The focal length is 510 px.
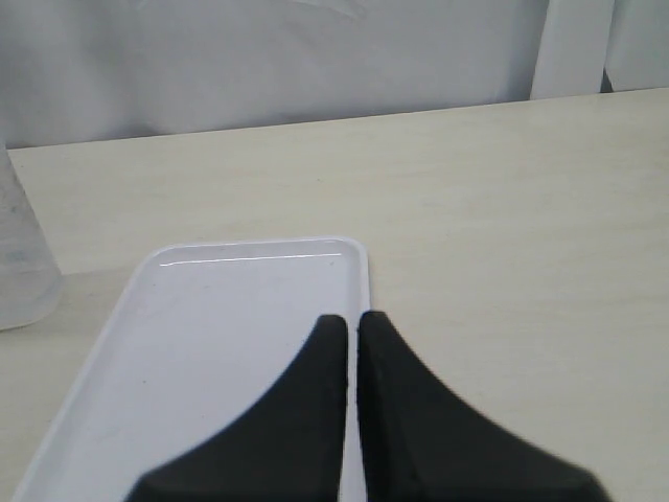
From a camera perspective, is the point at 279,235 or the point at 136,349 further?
the point at 279,235

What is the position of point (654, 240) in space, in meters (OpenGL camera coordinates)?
(0.268, -0.008, -0.433)

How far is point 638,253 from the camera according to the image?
421 mm

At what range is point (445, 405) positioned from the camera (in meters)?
0.08

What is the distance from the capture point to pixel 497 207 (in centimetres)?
49.5

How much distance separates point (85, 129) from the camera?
717 millimetres

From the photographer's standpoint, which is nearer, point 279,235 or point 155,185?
point 279,235

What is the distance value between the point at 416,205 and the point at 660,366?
24.5 centimetres

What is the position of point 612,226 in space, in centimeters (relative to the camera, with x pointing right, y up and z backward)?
(24.4, 0.3, -45.5)

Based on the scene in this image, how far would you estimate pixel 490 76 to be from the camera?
0.69 meters

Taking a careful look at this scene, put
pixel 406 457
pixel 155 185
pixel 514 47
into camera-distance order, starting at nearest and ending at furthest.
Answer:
1. pixel 406 457
2. pixel 155 185
3. pixel 514 47

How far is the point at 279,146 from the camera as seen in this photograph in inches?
25.71

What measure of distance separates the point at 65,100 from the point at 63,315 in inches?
15.41

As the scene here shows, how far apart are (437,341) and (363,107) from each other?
43.1 cm

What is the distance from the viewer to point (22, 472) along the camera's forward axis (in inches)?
11.96

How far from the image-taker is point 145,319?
1.322 feet

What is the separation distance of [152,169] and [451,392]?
603mm
